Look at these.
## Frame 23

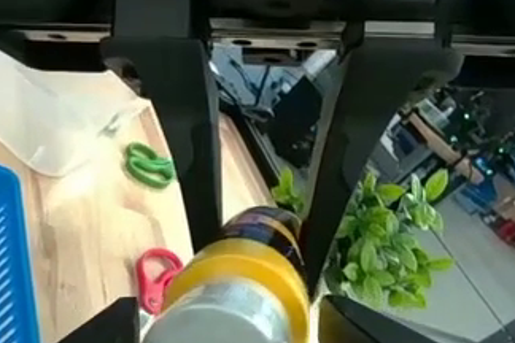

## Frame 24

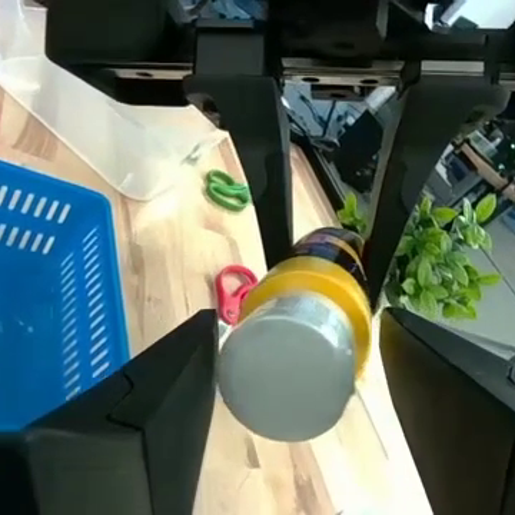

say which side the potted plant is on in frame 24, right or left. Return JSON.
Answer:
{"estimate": "right"}
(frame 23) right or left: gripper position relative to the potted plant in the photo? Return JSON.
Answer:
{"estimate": "left"}
